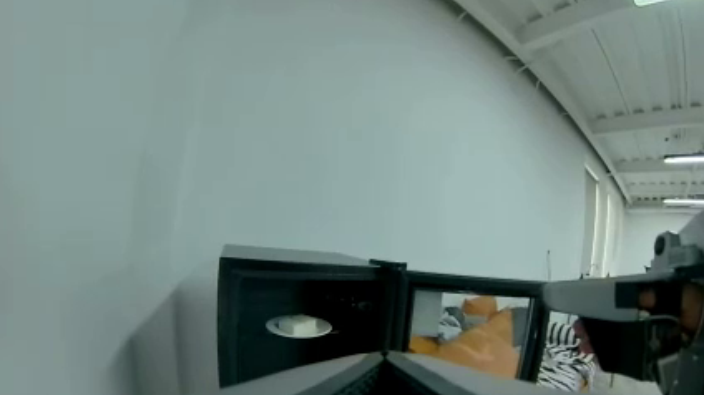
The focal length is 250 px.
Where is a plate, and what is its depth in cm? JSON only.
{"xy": [298, 331], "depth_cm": 51.5}
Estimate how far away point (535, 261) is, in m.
1.930
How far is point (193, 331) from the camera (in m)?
0.714
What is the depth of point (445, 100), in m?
1.343
